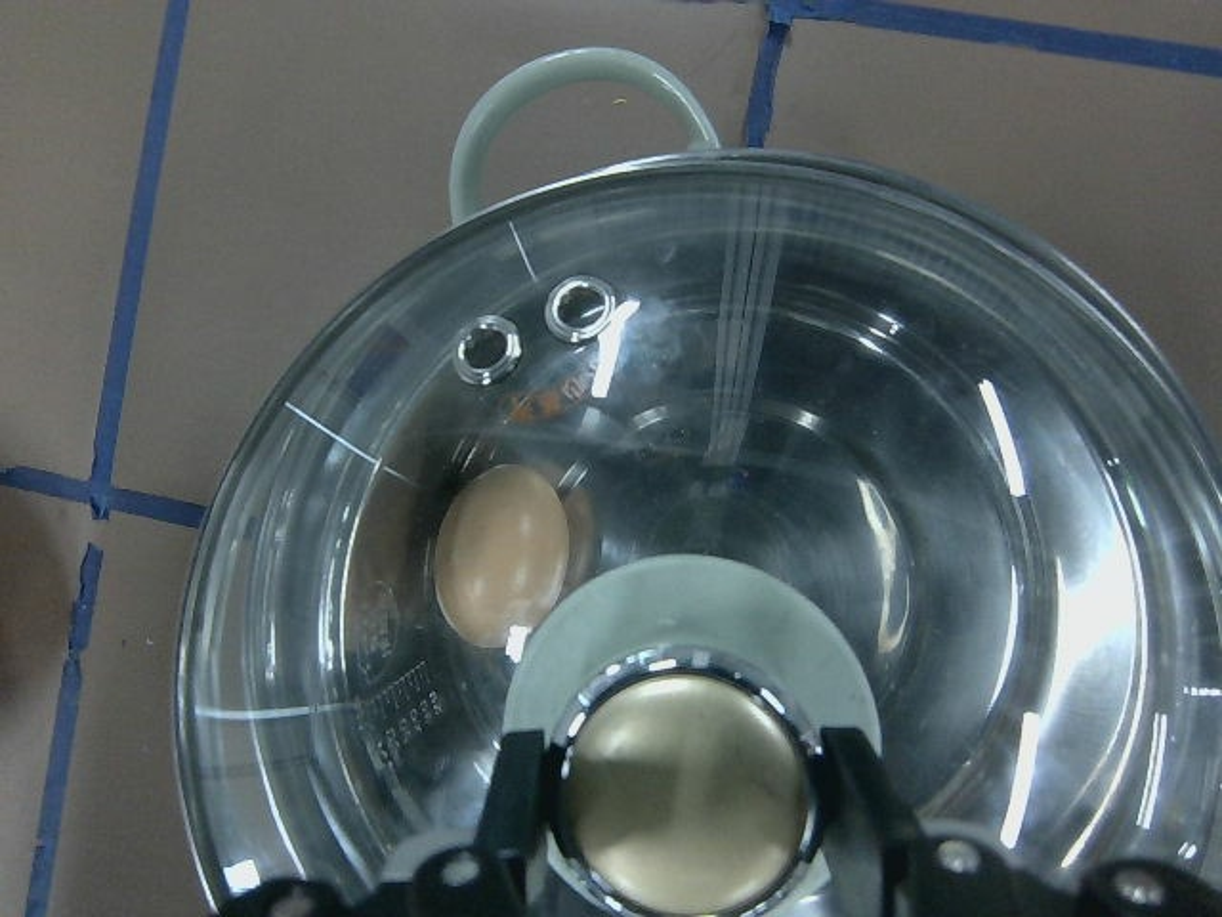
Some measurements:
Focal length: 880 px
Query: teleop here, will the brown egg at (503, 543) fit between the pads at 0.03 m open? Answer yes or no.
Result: no
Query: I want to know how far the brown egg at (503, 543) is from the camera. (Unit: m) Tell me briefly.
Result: 0.265 m or so.
